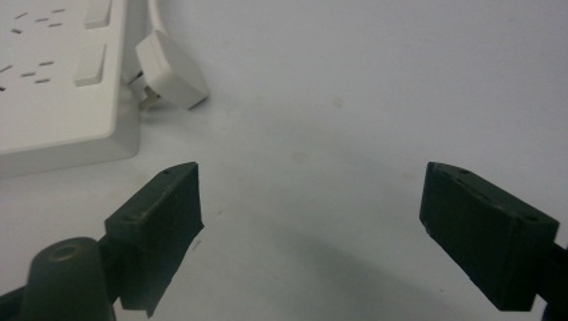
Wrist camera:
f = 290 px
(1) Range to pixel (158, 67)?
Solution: 15.0 cm
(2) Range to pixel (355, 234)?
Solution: 14.6 cm
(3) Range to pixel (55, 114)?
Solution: 15.2 cm
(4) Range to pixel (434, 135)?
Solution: 16.6 cm
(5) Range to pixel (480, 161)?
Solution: 15.9 cm
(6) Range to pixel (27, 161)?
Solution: 15.5 cm
